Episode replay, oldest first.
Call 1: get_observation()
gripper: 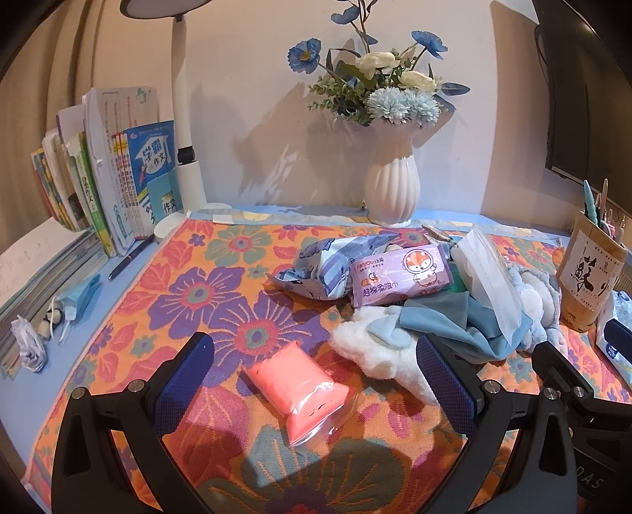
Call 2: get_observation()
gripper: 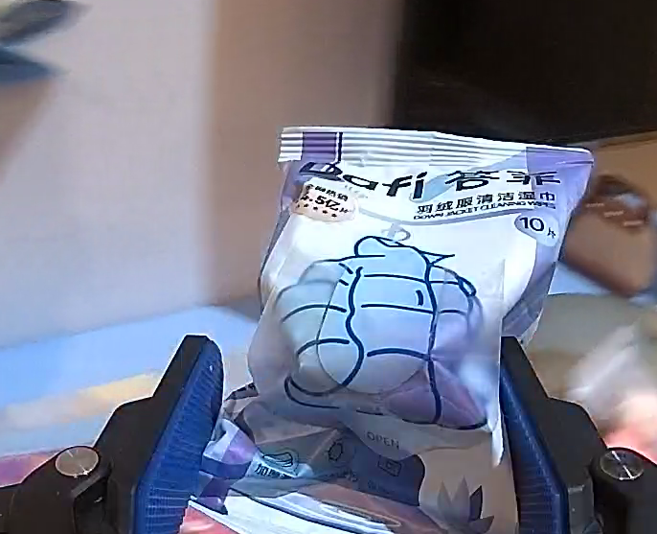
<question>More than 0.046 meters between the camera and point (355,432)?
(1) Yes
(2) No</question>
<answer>1</answer>
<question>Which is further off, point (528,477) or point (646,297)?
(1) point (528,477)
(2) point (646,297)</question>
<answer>2</answer>
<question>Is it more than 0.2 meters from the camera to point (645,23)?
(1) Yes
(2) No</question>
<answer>1</answer>
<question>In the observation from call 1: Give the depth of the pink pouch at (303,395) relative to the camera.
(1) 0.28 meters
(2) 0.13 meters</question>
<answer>2</answer>
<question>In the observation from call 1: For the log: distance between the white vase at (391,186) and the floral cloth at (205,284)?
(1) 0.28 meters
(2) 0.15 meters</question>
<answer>1</answer>
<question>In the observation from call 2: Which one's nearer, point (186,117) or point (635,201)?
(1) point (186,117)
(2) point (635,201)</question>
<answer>1</answer>
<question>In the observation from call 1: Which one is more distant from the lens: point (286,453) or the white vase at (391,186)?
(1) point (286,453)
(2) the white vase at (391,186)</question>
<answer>2</answer>
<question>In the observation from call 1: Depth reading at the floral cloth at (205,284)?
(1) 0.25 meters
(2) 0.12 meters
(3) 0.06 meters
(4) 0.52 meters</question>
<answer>1</answer>
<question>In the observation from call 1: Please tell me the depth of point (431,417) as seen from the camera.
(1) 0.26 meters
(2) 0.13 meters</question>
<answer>2</answer>
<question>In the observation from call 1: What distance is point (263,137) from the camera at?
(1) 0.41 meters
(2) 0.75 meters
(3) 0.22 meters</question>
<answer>1</answer>
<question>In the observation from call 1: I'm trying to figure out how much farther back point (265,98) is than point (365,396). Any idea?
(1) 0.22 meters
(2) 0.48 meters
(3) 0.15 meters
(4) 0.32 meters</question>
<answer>1</answer>
